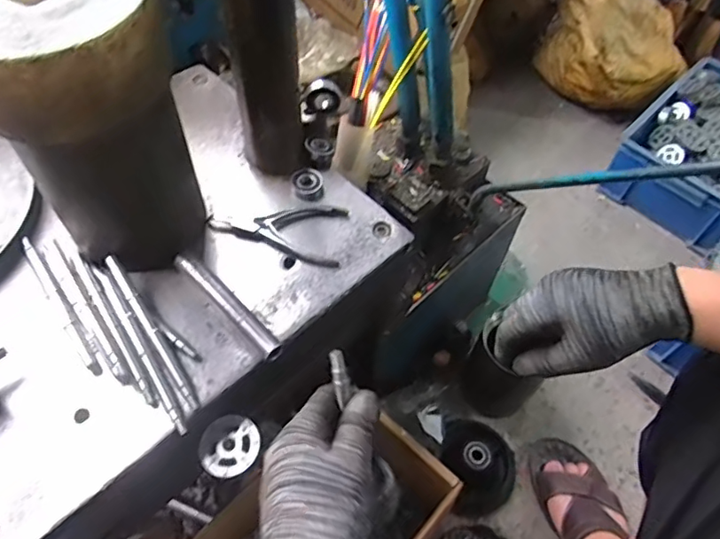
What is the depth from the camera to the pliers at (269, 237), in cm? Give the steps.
Opposite edges: (206, 222), (348, 211)
Real size across the view ≈ 14.5 cm
Size in pixels = √((348 - 206)² + (222 - 211)²) = 142 px
Focal length ≈ 560 px
Distance from the camera = focal length · real size / size in pixels = 560 · 14.5 / 142 = 57.2 cm
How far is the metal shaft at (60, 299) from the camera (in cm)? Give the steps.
Opposite edges: (24, 237), (102, 373)
Real size across the view ≈ 14.4 cm
Size in pixels = √((102 - 24)² + (373 - 237)²) = 157 px
Distance from the camera = focal length · real size / size in pixels = 560 · 14.4 / 157 = 51.4 cm
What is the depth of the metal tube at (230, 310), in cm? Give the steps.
Opposite edges: (178, 255), (277, 354)
Real size across the view ≈ 12.8 cm
Size in pixels = √((277 - 178)² + (354 - 255)²) = 140 px
Distance from the camera = focal length · real size / size in pixels = 560 · 12.8 / 140 = 51.2 cm
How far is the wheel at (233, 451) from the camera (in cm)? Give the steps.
Opposite edges: (228, 414), (228, 479)
Real size across the view ≈ 5.7 cm
Size in pixels = 479 - 414 = 65 px
Distance from the camera = focal length · real size / size in pixels = 560 · 5.7 / 65 = 49.1 cm
